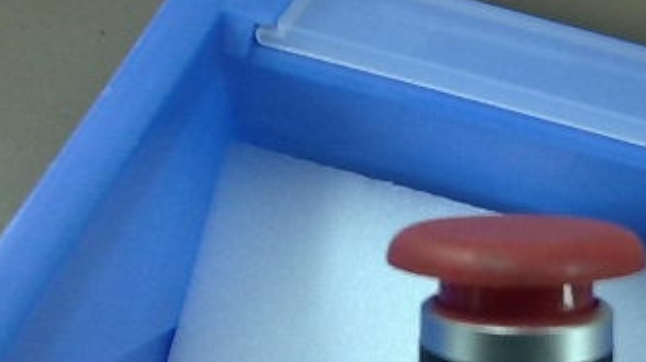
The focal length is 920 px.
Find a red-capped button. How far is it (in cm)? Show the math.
Pixel: (520, 266)
Opposite edges: (406, 269), (639, 269)
Size in pixels = 639 - 406 = 233 px
Actual size: about 3.7 cm
Depth = focal length * actual size / size in pixels = 920 * 3.7 / 233 = 14.6 cm
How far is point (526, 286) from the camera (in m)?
0.136
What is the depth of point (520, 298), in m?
0.139
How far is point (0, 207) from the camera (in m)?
0.275
